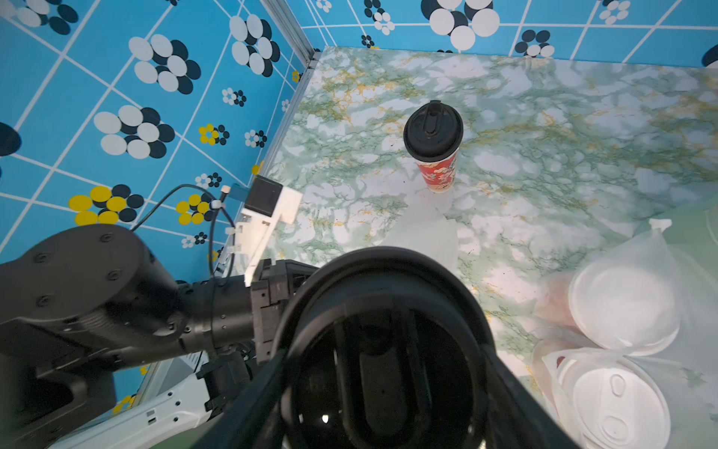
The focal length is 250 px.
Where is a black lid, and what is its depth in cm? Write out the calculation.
Location: (435, 125)
Endpoints: (415, 111), (451, 153)
Size in the image = √((451 - 415)² + (153 - 111)²) = 55 px
Actual size ≈ 8.0 cm
Depth = focal length · actual size / size in the image = 250 · 8.0 / 55 = 36.4 cm
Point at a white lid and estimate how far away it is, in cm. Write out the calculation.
Location: (622, 301)
Endpoints: (614, 349), (633, 267)
Size in the image = √((633 - 614)² + (349 - 267)²) = 84 px
Actual size ≈ 7.7 cm
Depth = focal length · actual size / size in the image = 250 · 7.7 / 84 = 22.9 cm
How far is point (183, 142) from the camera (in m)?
0.543
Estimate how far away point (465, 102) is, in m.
0.559
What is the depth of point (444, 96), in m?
0.577
